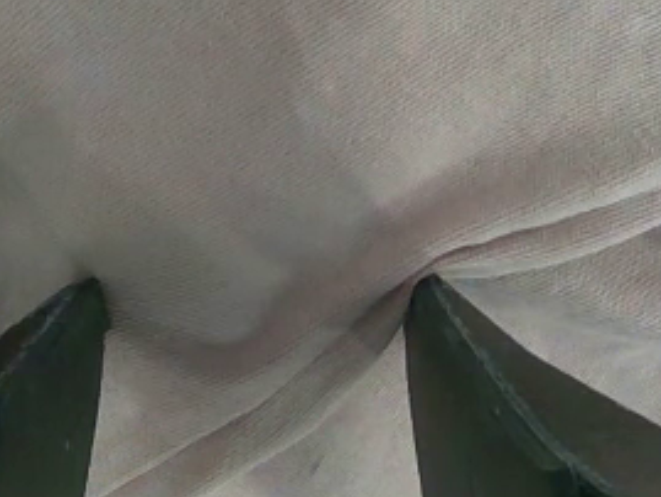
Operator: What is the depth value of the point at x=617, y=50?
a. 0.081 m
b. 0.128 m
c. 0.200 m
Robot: b
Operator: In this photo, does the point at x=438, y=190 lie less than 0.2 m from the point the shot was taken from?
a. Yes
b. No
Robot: a
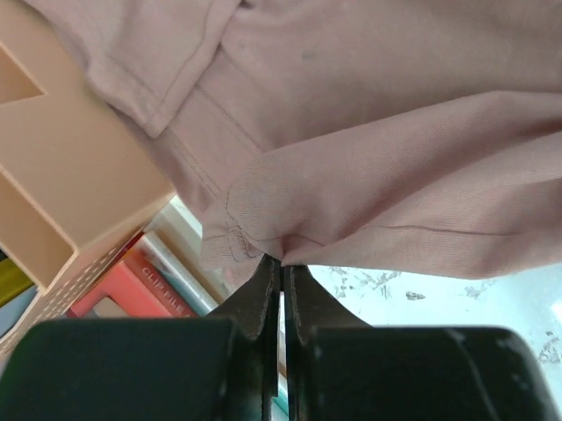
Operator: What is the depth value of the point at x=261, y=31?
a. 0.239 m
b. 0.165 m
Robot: b
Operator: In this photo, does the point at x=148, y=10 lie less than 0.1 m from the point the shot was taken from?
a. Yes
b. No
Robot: b
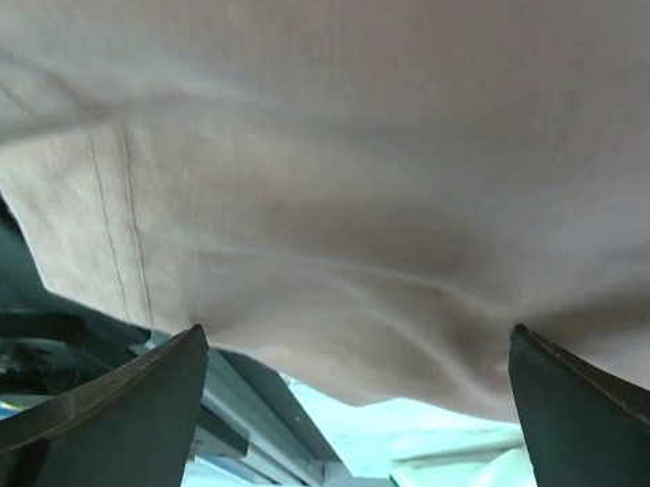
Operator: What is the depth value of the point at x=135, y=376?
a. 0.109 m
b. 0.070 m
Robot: a
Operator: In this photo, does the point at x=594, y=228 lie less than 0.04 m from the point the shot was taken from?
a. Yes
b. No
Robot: b
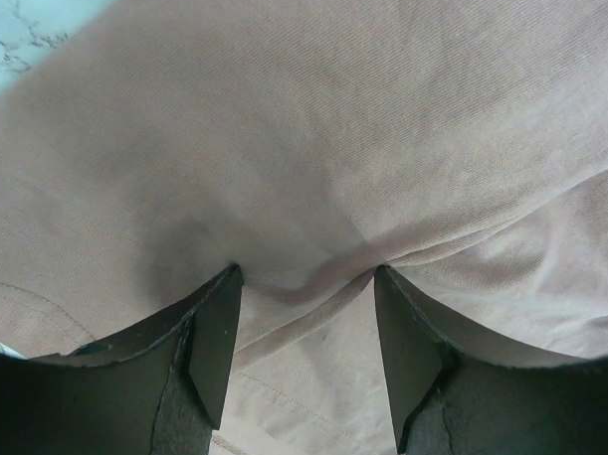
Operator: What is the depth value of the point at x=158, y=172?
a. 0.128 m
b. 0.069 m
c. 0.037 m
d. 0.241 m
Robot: a
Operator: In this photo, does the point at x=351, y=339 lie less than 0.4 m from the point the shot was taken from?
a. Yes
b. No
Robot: a
